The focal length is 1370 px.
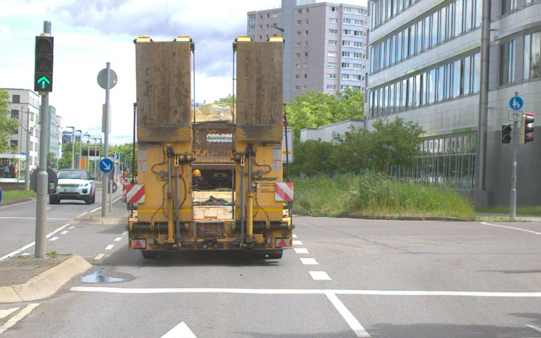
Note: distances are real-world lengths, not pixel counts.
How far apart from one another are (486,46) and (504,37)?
2.63 meters

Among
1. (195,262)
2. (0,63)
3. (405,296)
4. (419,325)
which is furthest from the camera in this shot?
(0,63)

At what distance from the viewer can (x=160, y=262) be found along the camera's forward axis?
872 inches

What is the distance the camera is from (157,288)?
17206 mm

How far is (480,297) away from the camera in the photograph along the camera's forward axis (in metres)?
16.4

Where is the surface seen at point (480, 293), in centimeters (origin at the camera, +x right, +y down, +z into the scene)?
(262, 154, 1703)

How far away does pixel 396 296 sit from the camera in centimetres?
1650

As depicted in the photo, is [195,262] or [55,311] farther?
[195,262]

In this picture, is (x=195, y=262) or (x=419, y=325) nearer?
(x=419, y=325)

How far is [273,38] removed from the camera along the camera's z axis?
67.0 ft

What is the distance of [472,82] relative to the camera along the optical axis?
7186 cm

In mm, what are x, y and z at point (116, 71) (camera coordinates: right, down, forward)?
(-4363, -2760, 38579)

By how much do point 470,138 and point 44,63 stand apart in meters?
54.5

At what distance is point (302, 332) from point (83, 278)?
5872mm

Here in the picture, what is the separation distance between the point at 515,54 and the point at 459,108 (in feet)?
34.7

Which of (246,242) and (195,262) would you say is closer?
(246,242)

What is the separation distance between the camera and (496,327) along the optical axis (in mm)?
13465

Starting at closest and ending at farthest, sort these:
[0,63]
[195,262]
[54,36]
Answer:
[54,36] → [195,262] → [0,63]

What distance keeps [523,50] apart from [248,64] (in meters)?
43.8

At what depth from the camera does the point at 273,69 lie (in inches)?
800

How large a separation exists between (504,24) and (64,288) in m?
51.6

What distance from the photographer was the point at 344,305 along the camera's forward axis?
15.2 m

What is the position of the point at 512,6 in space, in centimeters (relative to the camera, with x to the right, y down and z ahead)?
(1130, -753, 6390)
